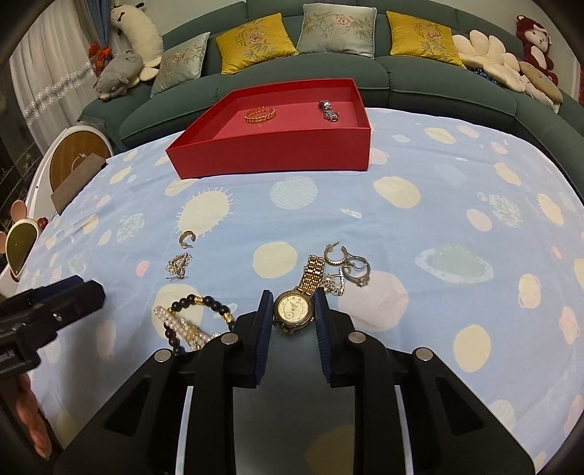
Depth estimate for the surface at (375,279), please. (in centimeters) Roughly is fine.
15 centimeters
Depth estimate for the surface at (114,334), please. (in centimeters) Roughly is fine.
15 centimeters
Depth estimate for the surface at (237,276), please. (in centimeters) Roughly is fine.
17 centimeters
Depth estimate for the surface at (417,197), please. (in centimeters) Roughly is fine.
19 centimeters
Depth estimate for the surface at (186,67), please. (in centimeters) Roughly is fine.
93 centimeters
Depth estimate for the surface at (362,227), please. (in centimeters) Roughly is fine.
18 centimeters
